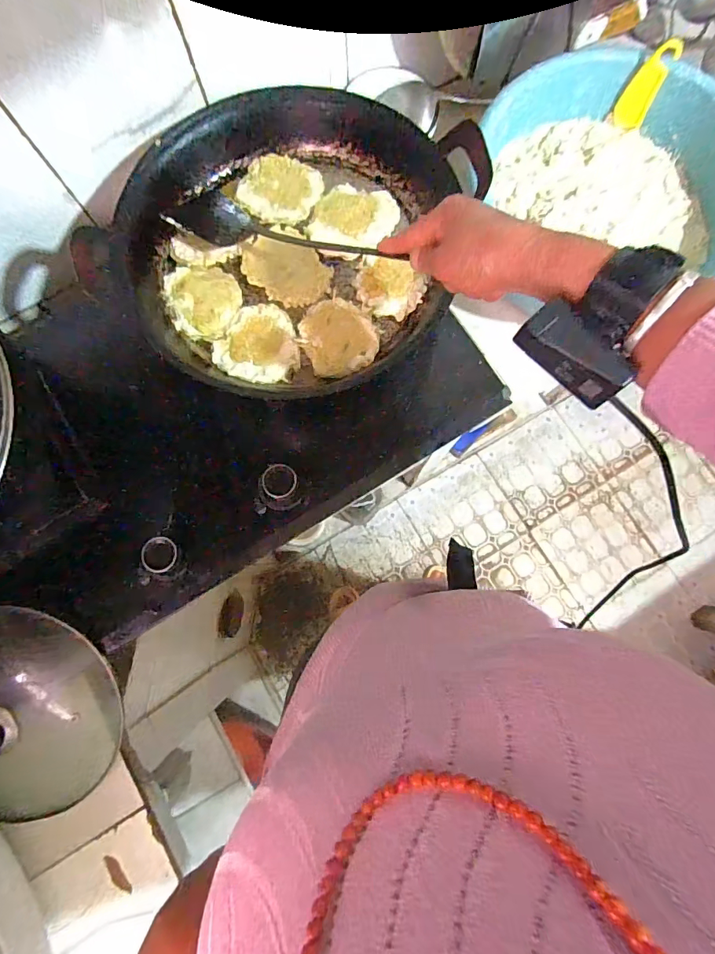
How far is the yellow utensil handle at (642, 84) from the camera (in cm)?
57.3
